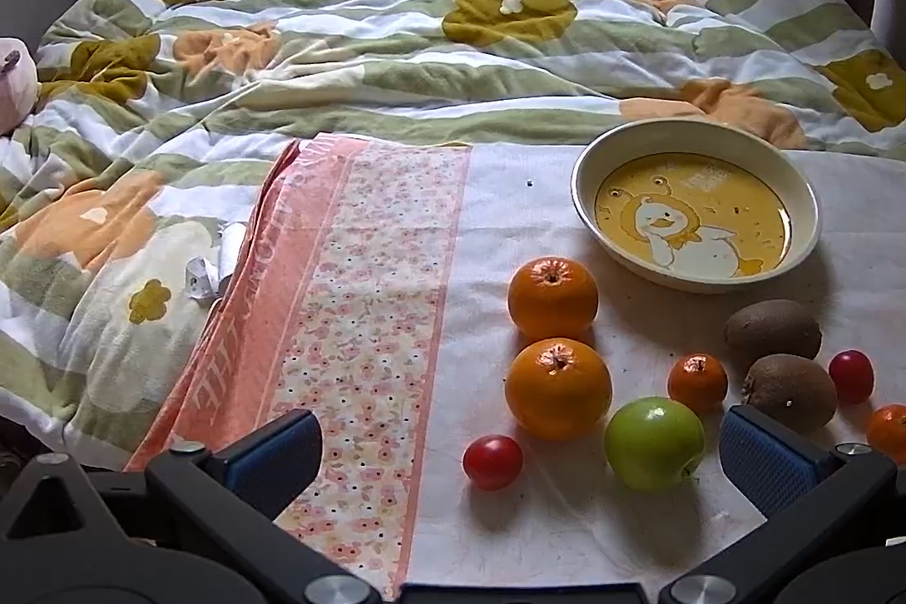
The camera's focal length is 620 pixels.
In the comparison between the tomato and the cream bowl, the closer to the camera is the tomato.
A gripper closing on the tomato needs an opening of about 3.5 centimetres.
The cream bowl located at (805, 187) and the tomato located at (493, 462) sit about 33.4 centimetres from each other.
